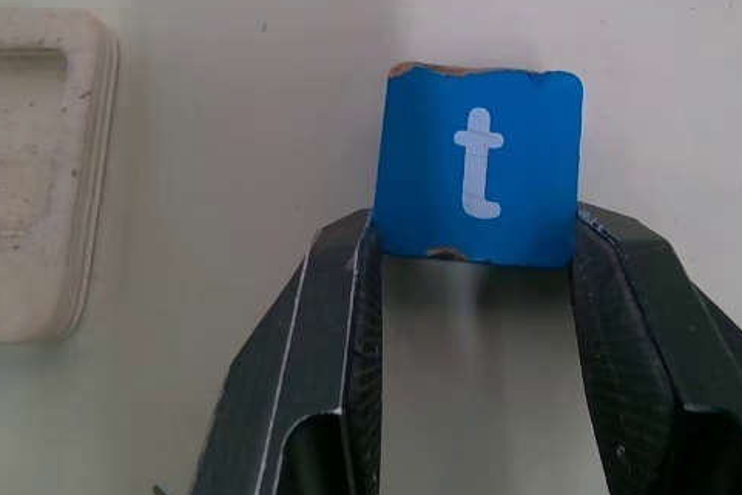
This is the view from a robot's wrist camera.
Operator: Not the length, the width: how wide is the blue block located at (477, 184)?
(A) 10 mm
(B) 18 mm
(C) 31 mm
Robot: (C) 31 mm
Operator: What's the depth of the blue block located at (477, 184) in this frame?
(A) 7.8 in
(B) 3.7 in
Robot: (B) 3.7 in
